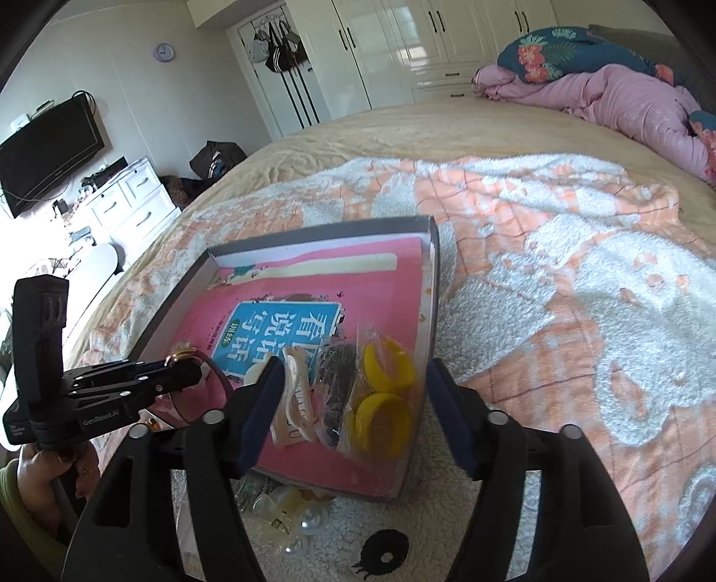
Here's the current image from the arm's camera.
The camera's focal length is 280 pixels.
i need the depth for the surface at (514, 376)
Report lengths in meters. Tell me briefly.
The camera sees the surface at (514, 376) at a depth of 0.142m.

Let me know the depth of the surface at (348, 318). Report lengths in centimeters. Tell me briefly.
Along the camera's viewing axis, the surface at (348, 318) is 22.5cm out.

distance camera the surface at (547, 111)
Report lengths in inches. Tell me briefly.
The surface at (547, 111) appears at a camera distance of 27.1in.

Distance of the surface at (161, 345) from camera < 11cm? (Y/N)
N

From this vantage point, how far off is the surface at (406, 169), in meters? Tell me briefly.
Seen from the camera, the surface at (406, 169) lies at a depth of 0.363m.

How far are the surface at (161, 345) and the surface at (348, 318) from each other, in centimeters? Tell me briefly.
The 3D distance between the surface at (161, 345) and the surface at (348, 318) comes to 23.4cm.

